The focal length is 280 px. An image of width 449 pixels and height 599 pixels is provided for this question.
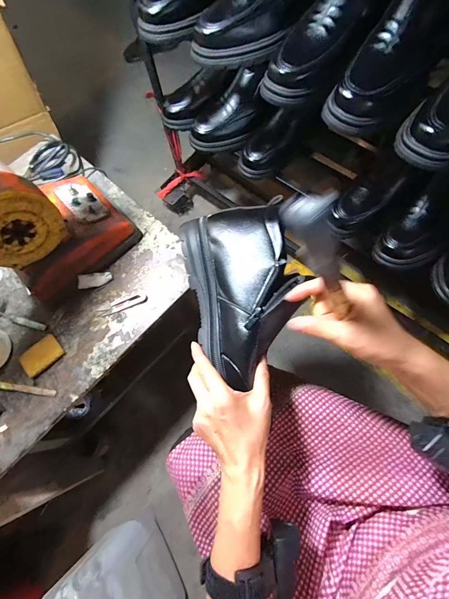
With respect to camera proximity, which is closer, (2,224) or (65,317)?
(2,224)

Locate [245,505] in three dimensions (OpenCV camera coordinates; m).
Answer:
(0.020, 0.202, 0.278)

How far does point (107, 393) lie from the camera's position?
85.1cm

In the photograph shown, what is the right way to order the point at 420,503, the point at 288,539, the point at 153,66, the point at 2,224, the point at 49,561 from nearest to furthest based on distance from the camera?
1. the point at 288,539
2. the point at 420,503
3. the point at 2,224
4. the point at 153,66
5. the point at 49,561

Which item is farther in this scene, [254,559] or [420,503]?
[420,503]

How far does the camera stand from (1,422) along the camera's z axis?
49.7 cm

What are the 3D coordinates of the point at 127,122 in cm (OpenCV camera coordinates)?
(-42.5, -77.4, 124.4)

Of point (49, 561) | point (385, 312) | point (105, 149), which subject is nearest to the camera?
point (385, 312)

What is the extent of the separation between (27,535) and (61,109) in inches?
88.44

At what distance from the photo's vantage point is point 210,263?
1.194ft

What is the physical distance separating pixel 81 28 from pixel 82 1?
0.402ft

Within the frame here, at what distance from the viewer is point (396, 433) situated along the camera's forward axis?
1.259ft

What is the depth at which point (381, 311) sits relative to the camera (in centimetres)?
26.5

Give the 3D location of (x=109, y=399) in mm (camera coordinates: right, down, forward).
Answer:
(-347, 303, 858)

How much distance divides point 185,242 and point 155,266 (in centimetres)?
23.5

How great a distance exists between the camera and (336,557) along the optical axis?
0.364 metres

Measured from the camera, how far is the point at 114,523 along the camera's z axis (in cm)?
75.4

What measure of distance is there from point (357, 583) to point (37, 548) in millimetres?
871

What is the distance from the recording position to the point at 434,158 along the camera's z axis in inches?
13.99

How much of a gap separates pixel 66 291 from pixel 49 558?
0.773 m

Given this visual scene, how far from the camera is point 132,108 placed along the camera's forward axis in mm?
1244

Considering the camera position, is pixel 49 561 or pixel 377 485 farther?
pixel 49 561

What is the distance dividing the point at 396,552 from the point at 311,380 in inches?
24.50
